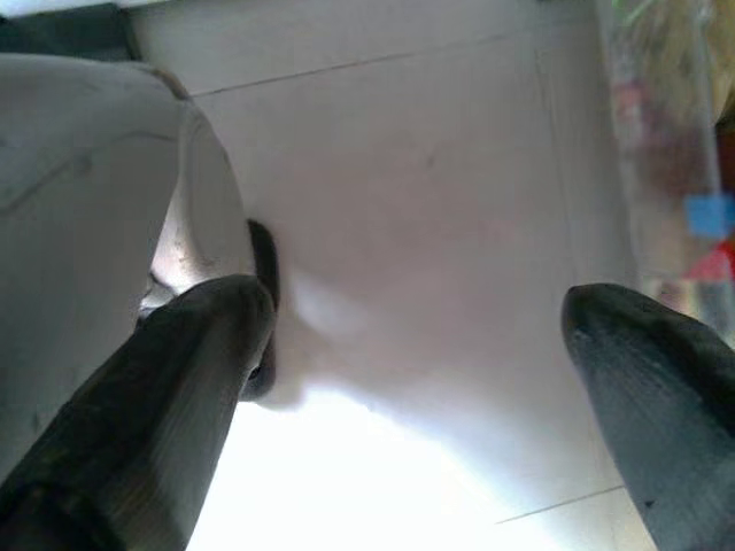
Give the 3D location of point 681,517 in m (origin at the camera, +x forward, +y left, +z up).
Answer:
(0.068, -0.046, -0.037)

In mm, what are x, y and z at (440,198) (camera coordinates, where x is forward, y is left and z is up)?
(575, -90, 88)

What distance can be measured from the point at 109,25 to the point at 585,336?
57.2 centimetres

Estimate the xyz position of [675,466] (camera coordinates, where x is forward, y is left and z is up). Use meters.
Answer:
(0.068, -0.045, -0.029)

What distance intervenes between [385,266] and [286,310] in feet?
0.434

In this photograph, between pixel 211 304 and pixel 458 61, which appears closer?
pixel 211 304

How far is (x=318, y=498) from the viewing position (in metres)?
0.596

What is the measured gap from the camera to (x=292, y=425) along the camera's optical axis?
58.2cm

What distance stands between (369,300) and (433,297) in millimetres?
82

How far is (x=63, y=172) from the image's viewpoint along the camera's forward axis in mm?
106

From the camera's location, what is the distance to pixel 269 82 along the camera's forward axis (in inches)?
21.09

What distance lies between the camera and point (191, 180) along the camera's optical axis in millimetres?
182

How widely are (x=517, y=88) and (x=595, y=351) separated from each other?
0.558 metres

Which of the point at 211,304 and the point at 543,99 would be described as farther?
the point at 543,99

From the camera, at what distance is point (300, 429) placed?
58.4 centimetres

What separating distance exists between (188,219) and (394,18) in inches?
18.25

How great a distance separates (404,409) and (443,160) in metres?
0.319

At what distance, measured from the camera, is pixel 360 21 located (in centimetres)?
54.0

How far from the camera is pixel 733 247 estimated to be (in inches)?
13.93

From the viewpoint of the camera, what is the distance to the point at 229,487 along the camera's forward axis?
22.84 inches

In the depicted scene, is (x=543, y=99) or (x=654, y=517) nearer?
(x=654, y=517)
